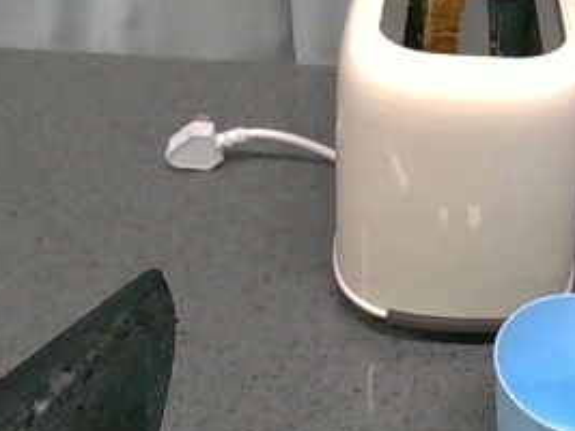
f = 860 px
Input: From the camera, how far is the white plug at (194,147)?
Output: 59.7 cm
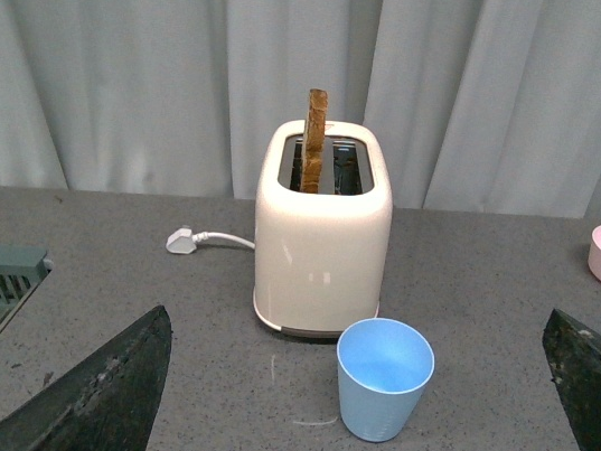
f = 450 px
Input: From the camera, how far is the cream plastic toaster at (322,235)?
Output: 39.2 cm
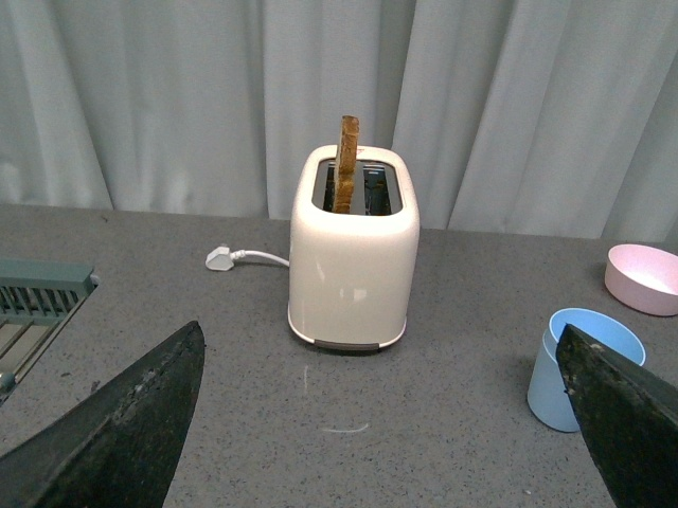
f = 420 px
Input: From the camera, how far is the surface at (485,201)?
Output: 67.2 cm
